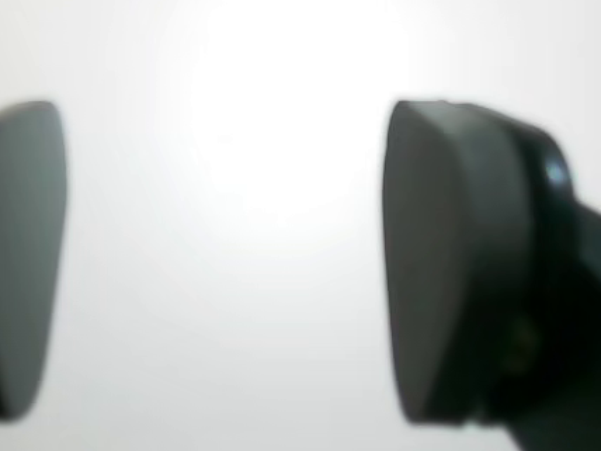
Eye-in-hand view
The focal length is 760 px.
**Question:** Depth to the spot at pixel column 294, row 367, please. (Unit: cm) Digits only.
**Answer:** 23.7

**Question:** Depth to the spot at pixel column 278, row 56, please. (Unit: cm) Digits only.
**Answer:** 27.4

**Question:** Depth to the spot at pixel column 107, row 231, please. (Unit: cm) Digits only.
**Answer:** 24.3

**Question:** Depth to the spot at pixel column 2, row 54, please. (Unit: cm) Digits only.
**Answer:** 26.0

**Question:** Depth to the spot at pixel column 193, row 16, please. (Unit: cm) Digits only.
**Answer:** 27.6

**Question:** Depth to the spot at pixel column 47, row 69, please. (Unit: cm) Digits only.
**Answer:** 26.0

